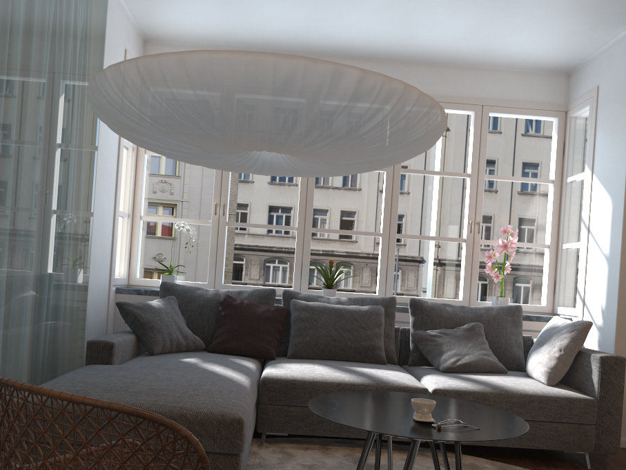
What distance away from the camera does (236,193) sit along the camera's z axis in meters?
61.3

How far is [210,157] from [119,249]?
100ft

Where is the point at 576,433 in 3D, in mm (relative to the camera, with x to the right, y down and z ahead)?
(1484, 1112, 3382)

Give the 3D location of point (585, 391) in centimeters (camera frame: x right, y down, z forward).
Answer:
(160, 92, 355)

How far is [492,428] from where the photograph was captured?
2.17m

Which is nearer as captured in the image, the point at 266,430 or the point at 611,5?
the point at 266,430

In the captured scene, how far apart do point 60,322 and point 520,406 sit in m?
2.65

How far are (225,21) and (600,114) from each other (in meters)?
2.80

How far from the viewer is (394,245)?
4956mm

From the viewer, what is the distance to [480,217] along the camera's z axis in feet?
16.4

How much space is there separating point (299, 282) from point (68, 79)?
90.3 inches

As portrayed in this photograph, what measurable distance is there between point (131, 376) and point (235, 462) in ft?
2.63

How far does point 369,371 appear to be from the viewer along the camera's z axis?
3.63 m

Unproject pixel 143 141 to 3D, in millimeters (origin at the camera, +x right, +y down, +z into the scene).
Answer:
(-690, -380, 2517)

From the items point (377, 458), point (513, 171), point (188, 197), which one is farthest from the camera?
point (188, 197)

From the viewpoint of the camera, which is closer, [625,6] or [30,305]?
[30,305]

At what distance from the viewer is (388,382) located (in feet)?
11.2

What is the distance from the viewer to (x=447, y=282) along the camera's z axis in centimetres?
5386

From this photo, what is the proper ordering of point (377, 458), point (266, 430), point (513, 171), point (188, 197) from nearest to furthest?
point (377, 458) → point (266, 430) → point (513, 171) → point (188, 197)

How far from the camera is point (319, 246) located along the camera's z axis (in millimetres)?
60111

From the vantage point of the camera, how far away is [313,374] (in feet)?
11.3

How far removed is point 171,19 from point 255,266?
57.1m

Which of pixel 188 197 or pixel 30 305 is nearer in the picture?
pixel 30 305
